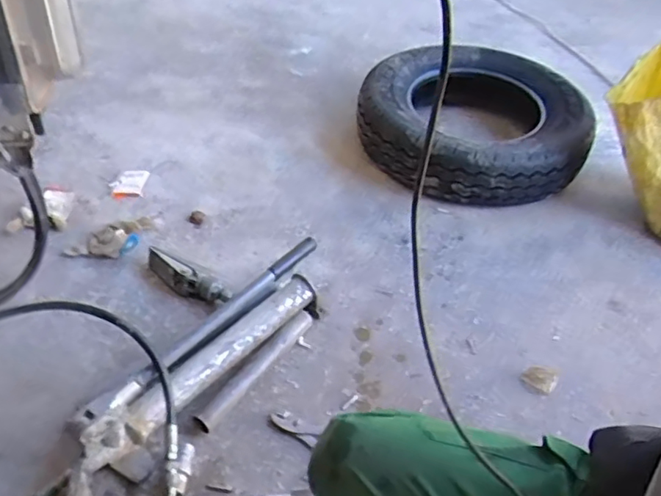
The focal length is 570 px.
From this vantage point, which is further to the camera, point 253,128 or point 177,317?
point 253,128

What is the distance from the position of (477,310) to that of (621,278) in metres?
0.348

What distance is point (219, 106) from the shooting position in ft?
5.355

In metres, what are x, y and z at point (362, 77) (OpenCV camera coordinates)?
(0.112, -0.596, 2.003)

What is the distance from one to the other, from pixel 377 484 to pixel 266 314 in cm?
50.0

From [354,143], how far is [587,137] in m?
0.569

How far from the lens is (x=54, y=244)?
4.049ft

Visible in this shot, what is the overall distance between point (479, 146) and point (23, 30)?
1043 millimetres

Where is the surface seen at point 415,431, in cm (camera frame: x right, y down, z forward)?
(9.2, 20.0, 62.2)

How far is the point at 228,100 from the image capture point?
170.9 centimetres

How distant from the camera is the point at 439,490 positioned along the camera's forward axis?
0.575m

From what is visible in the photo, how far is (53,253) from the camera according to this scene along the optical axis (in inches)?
48.12

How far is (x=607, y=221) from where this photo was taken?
140.3 centimetres

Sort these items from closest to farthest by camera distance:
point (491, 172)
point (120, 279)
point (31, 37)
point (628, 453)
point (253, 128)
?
point (31, 37), point (628, 453), point (120, 279), point (491, 172), point (253, 128)

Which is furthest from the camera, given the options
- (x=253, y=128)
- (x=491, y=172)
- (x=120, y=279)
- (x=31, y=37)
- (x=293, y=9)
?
(x=293, y=9)

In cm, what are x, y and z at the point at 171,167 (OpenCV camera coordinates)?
(-40.7, -20.6, 146.7)

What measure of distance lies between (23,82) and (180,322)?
687 millimetres

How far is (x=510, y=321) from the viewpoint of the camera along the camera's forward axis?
45.45 inches

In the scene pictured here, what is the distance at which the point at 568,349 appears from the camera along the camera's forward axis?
3.617 ft

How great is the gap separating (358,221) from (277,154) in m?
0.350

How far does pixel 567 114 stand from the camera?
4.989 ft

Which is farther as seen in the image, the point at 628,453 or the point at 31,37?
the point at 628,453

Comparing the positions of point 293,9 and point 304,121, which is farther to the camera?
point 293,9
